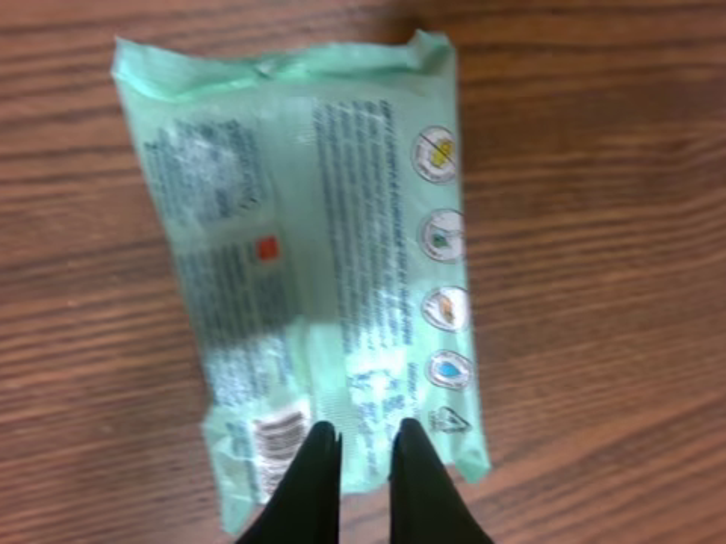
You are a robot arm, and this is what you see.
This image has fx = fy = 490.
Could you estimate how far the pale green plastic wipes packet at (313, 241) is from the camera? 11.4 cm, roughly.
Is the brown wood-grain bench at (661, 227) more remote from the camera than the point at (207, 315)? Yes.
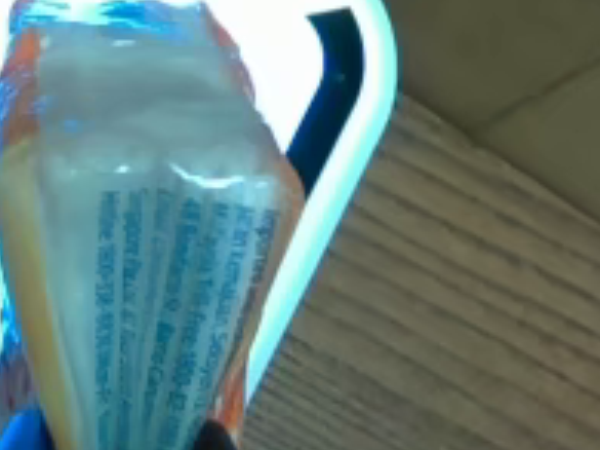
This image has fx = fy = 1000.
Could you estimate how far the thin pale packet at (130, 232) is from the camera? 7.6 cm, roughly.
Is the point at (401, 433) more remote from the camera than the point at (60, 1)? Yes.
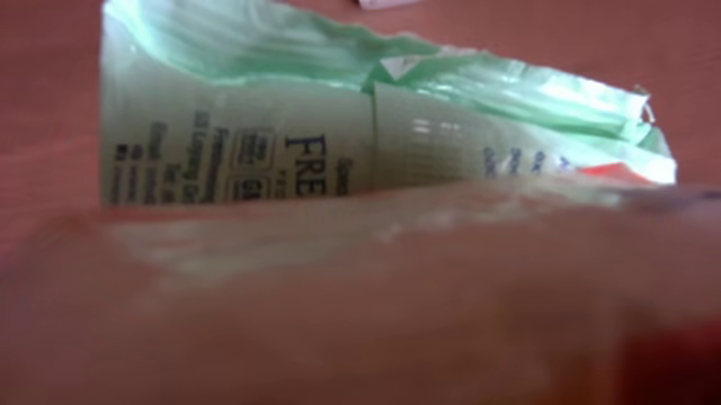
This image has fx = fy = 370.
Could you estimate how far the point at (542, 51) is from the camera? 42.0 cm, roughly.
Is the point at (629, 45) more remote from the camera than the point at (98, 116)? Yes.
